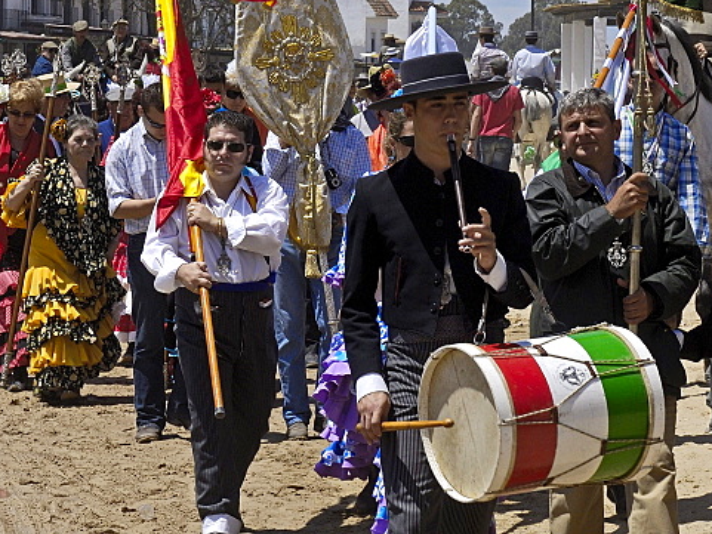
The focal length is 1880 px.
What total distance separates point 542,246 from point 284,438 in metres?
4.61

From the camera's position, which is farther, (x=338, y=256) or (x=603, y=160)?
(x=338, y=256)

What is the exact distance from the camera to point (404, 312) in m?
6.09

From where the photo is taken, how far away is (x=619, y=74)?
973 centimetres

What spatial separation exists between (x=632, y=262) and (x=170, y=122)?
10.1ft

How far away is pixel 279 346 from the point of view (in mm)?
11293

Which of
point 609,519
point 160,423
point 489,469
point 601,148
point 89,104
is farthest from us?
point 89,104

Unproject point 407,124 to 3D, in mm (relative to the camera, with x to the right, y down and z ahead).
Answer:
(276, -756, 9992)

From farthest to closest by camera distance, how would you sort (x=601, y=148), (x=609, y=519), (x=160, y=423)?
1. (x=160, y=423)
2. (x=609, y=519)
3. (x=601, y=148)

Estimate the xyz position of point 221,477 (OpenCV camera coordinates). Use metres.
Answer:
(-0.61, 0.95, 8.52)

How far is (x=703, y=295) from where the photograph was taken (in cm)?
738

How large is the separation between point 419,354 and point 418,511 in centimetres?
50

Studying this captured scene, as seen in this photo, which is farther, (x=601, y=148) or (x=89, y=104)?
(x=89, y=104)

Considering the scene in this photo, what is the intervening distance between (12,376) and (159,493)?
131 inches

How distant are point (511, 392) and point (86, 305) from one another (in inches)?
284

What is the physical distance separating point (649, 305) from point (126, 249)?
5.06 m

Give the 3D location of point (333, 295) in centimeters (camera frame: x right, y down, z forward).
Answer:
(-15, 19, 1262)

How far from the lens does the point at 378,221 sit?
239 inches

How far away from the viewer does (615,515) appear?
896cm

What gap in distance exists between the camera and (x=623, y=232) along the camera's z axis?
6977mm

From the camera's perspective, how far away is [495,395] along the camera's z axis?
546 centimetres

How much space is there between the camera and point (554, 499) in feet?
23.1
